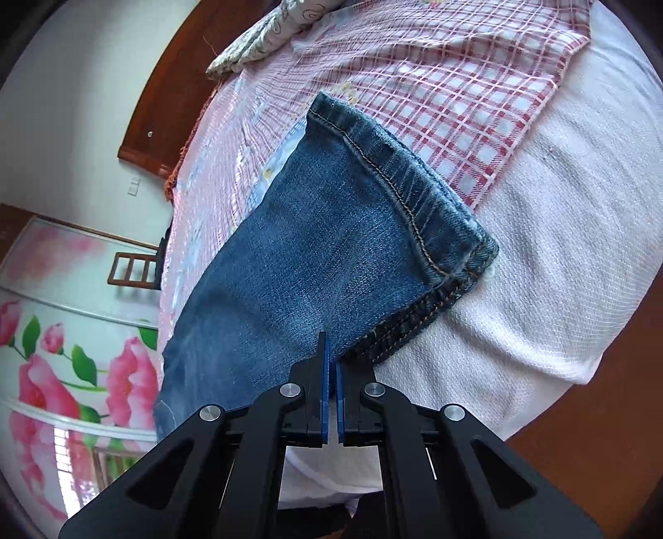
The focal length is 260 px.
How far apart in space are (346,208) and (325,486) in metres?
0.179

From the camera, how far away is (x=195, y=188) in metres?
0.728

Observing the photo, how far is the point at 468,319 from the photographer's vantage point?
3.58 inches

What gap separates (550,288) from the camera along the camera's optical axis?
69 millimetres

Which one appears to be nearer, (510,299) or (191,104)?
(510,299)

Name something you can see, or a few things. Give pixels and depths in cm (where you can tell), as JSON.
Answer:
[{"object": "red-and-white checked sheet", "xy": [456, 95], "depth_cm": 10.1}, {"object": "flowered wardrobe", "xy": [54, 331]}, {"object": "patterned pillow", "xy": [269, 37]}, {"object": "white cover", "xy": [538, 270], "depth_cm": 7.3}]

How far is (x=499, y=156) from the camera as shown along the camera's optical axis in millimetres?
83

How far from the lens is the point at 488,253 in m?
0.085

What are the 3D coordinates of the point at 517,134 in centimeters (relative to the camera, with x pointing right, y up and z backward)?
(8.1, 6.2, -7.6)

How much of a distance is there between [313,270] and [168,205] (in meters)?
2.246

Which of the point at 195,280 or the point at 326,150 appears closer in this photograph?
the point at 326,150

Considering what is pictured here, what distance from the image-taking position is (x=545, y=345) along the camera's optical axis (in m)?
0.068

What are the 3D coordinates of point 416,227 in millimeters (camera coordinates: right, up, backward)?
(38, 22, -108)

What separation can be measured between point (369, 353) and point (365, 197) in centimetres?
8.0

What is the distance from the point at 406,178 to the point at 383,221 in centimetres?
2.5

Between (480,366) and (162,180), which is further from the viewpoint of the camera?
(162,180)

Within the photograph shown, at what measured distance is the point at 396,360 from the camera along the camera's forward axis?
0.362ft

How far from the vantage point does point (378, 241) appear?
12.2 centimetres
